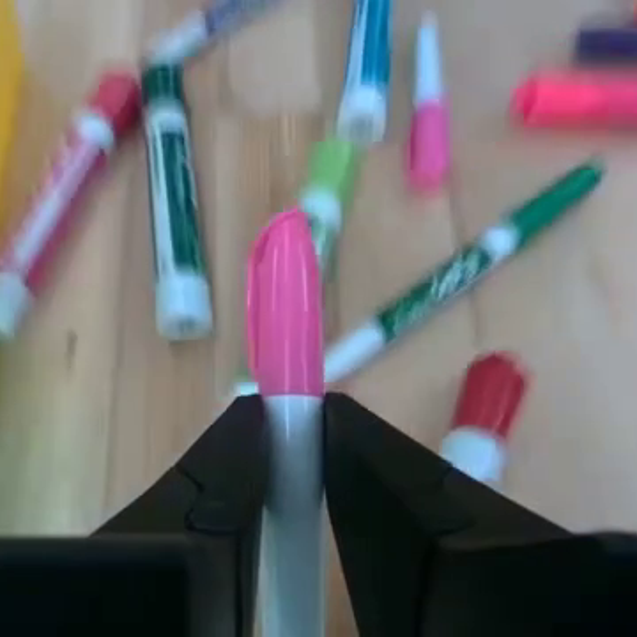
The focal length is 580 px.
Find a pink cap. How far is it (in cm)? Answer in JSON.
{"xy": [285, 289], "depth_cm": 10.3}
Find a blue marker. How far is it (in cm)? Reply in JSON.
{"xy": [360, 124], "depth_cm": 22.4}
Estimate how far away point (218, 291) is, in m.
0.206
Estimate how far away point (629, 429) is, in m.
0.177
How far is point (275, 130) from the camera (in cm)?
23.6
